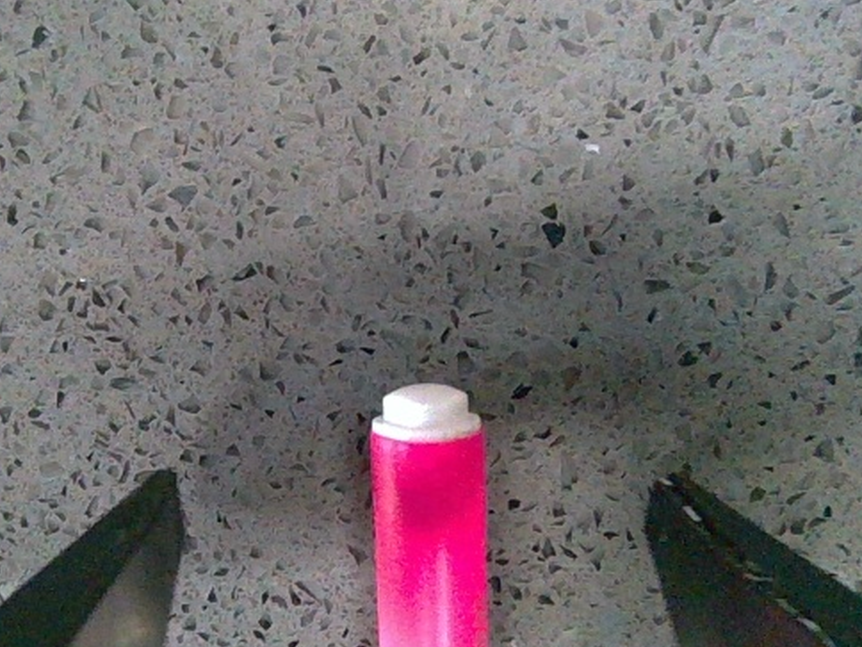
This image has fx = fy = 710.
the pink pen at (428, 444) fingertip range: 13 millimetres
